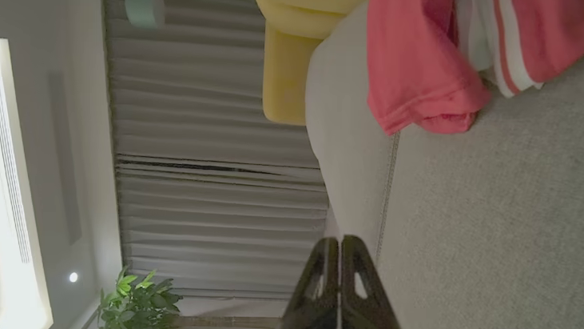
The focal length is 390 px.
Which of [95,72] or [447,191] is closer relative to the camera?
[447,191]

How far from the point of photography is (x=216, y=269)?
4109mm

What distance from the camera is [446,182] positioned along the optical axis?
25.1cm

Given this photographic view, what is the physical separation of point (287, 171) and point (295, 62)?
1.342m

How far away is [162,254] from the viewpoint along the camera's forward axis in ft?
13.386

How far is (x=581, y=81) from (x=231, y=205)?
3894 mm

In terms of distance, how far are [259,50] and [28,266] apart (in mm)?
2542

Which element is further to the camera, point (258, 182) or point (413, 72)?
point (258, 182)

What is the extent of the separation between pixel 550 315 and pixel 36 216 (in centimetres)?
376.5

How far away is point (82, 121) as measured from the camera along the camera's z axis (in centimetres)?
374.8

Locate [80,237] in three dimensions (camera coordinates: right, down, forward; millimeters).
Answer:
(-2000, 699, 3880)

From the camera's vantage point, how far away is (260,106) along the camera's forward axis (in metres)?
3.718

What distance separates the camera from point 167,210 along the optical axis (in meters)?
3.968

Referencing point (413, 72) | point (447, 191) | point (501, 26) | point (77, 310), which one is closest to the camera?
point (501, 26)

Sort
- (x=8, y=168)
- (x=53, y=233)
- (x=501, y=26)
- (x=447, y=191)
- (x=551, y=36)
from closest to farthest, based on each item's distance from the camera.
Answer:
(x=551, y=36) < (x=501, y=26) < (x=447, y=191) < (x=8, y=168) < (x=53, y=233)

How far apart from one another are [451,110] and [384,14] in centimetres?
7.3

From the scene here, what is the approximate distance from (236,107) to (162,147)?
0.782 meters

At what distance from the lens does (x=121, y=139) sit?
12.566 ft

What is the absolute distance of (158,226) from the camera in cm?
400.9

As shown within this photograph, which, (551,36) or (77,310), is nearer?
(551,36)

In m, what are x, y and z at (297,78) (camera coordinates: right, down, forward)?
(0.044, -0.571, 2.771)

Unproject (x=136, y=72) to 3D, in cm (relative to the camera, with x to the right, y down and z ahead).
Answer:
(-133.6, -77.9, 368.9)

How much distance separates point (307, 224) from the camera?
13.087ft
